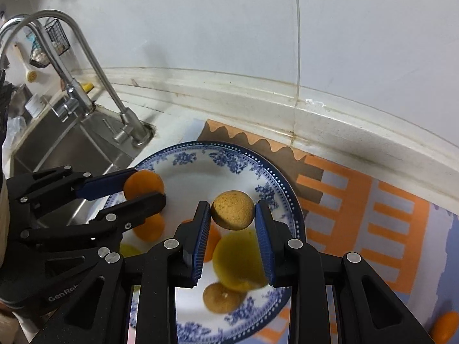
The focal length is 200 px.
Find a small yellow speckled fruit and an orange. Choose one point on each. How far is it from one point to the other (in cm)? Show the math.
Small yellow speckled fruit: at (232, 208), depth ≈ 10.8 cm
Orange: at (144, 181), depth ≈ 15.3 cm
Offset across the image ≈ 7.3 cm
Depth offset = 15.3 − 10.8 = 4.5 cm
Straight-line distance = √(offset across the image² + depth offset²) = √(7.3² + 4.5²) = 8.6 cm
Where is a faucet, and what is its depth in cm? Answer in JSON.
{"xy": [77, 100], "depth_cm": 37.1}
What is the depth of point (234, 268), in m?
0.117
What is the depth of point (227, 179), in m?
0.203
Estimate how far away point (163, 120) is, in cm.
29.9
